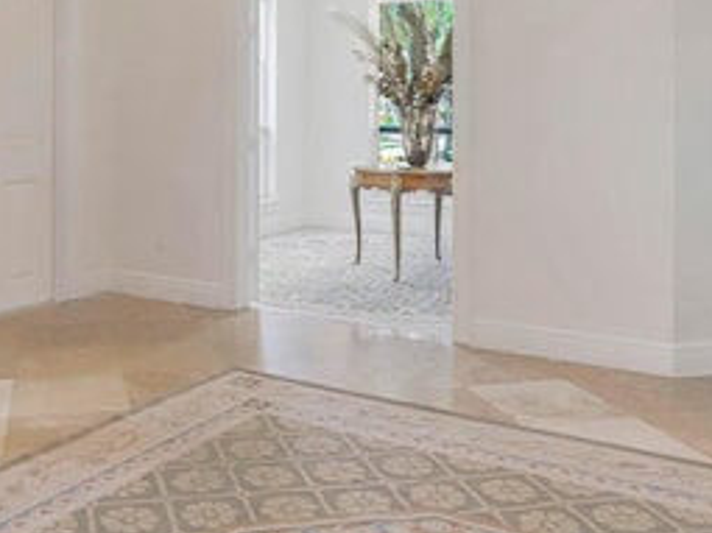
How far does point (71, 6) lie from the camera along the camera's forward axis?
15.0 feet

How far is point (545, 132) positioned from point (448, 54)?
226 centimetres

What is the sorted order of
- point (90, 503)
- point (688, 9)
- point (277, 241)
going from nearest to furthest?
1. point (90, 503)
2. point (688, 9)
3. point (277, 241)

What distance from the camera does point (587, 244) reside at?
400 cm

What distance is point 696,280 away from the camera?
393cm

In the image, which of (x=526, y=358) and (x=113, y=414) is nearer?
(x=113, y=414)

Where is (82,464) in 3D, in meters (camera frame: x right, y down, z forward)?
(-0.88, 0.62, 2.67)

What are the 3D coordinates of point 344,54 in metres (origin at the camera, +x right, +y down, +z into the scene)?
(-0.13, -2.14, 8.18)

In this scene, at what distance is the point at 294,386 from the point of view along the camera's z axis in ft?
11.6

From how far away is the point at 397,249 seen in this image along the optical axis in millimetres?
5831

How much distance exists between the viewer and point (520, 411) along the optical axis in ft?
11.1

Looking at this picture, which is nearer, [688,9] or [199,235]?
[688,9]

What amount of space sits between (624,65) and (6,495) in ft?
9.96

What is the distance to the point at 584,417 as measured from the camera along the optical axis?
3.37m

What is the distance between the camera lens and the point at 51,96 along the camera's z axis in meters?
4.63

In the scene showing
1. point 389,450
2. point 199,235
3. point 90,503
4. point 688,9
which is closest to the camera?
point 90,503

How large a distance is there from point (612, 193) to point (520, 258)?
514mm

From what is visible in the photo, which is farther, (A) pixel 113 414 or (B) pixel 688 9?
(B) pixel 688 9

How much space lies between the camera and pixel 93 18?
4.76m

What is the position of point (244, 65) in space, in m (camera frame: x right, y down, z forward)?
(-0.64, -1.15, 4.60)

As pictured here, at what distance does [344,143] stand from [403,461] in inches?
227

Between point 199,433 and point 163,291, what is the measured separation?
2.08 meters

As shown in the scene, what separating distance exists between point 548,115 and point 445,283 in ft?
6.51
